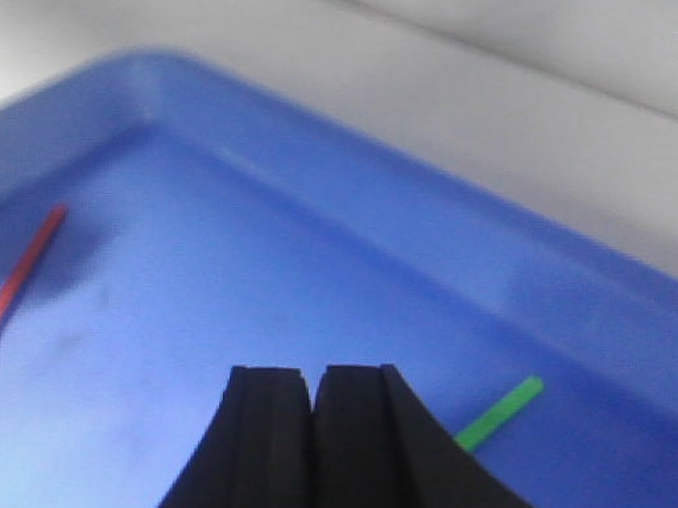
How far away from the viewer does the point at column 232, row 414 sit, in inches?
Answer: Approximately 4.0 in
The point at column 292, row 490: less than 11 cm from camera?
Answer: Yes
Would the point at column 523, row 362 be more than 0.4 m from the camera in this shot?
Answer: No
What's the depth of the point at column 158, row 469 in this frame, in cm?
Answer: Approximately 19.2 cm
